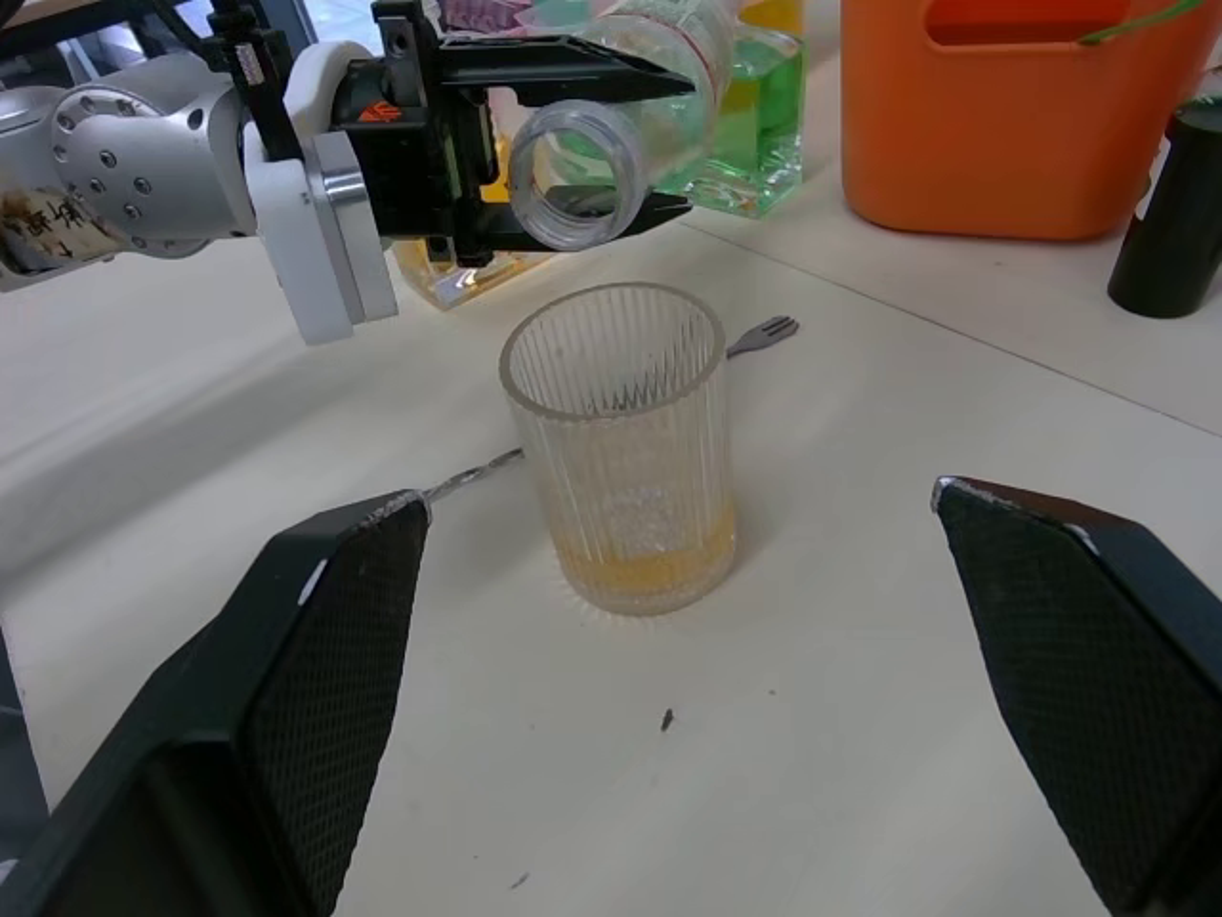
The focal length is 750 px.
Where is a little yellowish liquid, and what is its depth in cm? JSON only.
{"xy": [642, 583], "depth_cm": 25.4}
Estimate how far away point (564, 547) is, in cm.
25.7
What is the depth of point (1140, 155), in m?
0.346
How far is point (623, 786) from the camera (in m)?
0.224
